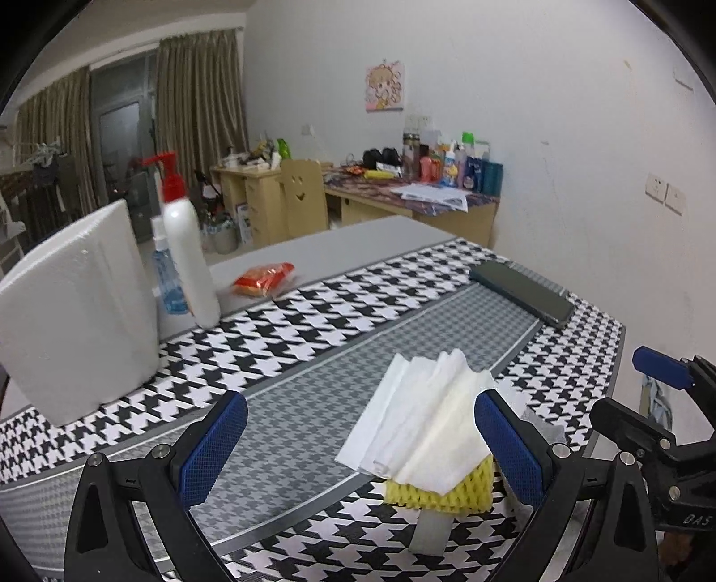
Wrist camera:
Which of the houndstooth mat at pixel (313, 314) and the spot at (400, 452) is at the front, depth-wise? the spot at (400, 452)
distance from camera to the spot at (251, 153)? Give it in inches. 95.1 in
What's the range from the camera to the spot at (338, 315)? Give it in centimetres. 30.5 cm
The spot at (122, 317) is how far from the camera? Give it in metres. 0.166 m
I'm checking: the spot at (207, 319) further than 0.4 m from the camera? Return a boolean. false
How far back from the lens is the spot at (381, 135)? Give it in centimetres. 132.9 cm
